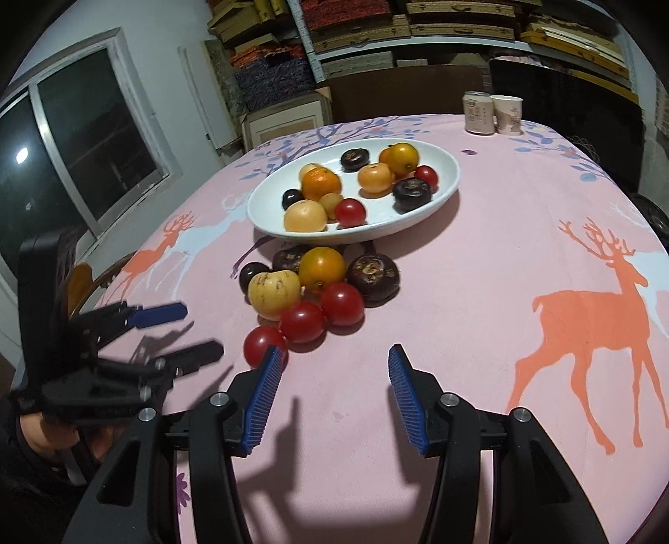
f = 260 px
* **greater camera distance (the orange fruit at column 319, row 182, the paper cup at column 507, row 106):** the paper cup
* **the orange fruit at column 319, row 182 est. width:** 4.5 centimeters
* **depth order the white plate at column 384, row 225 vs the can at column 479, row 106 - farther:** the can
